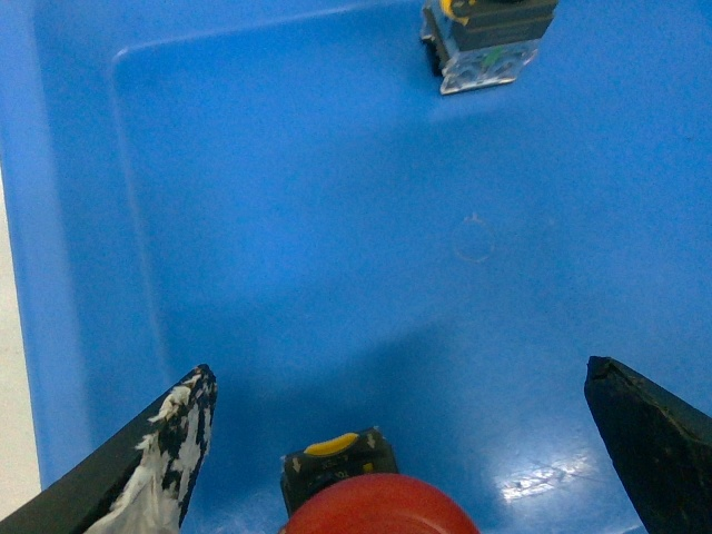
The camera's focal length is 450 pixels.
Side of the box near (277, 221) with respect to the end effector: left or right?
left

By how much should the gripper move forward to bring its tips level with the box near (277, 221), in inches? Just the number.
2.7

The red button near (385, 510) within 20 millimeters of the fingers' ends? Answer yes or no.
no

